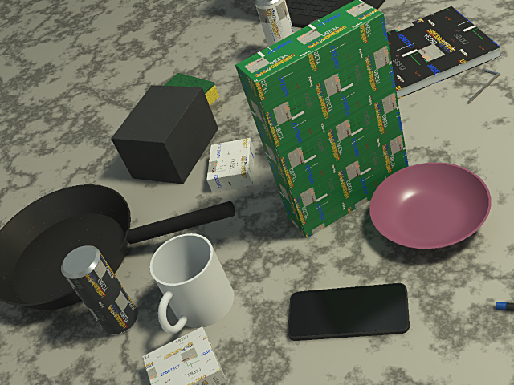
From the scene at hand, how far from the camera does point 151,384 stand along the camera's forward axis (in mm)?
841

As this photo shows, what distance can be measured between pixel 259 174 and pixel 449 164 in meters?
0.30

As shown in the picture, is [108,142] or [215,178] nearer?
[215,178]

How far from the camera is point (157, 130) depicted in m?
1.10

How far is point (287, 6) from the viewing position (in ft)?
4.70

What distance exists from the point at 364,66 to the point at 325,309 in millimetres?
308

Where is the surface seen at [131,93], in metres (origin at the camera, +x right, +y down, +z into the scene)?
(-0.250, -0.197, 1.379)

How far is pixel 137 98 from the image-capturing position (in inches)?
53.55

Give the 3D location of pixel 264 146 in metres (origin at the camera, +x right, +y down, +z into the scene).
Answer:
(0.010, -0.061, 0.918)

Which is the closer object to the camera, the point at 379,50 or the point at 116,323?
the point at 379,50

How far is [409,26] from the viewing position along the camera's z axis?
49.33 inches

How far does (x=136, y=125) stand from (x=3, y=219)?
297 millimetres

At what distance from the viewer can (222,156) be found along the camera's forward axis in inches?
43.81

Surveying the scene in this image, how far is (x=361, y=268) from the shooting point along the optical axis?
0.92 metres

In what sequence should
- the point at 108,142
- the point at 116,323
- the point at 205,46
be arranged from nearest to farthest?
the point at 116,323 → the point at 108,142 → the point at 205,46

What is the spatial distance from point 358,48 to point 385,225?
9.63 inches

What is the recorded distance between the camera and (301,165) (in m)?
0.90
